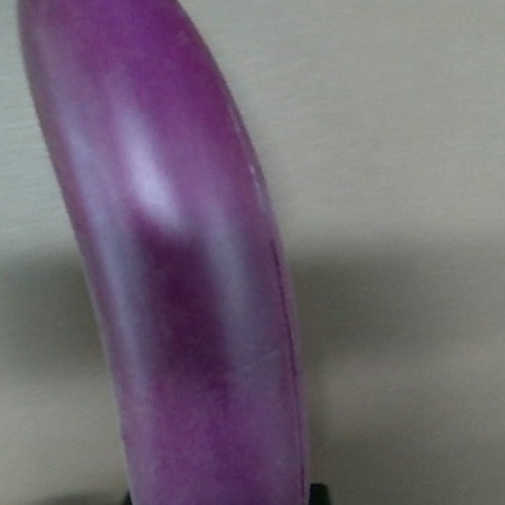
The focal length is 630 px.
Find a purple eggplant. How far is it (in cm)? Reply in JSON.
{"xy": [156, 165], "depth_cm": 10.5}
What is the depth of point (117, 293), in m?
0.111
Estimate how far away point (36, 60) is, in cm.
10.9
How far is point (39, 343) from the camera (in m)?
0.145
